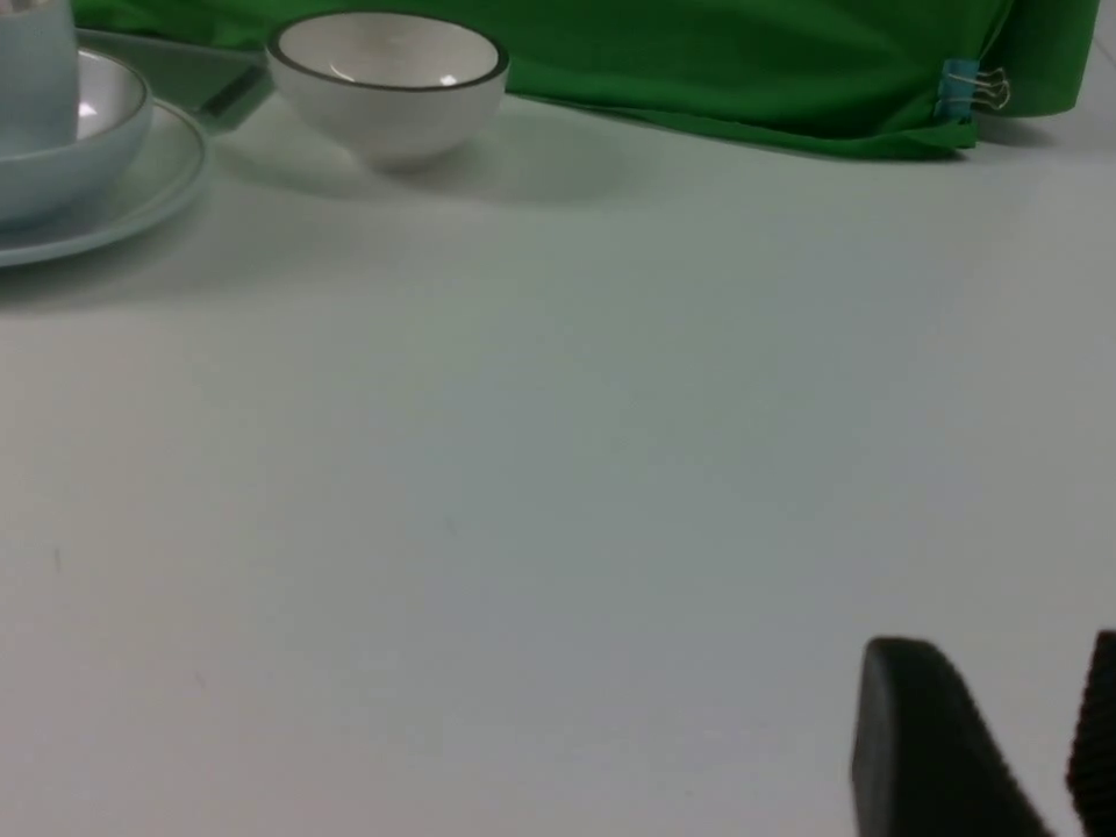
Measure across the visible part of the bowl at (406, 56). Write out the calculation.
Physical size ≈ 10.5 cm
Edges: (273, 77), (500, 102)
Size in pixels = √((500 − 273)² + (102 − 77)²) = 228 px
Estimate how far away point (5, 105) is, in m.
0.397
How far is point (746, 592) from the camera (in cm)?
32.2
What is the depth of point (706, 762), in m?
0.270
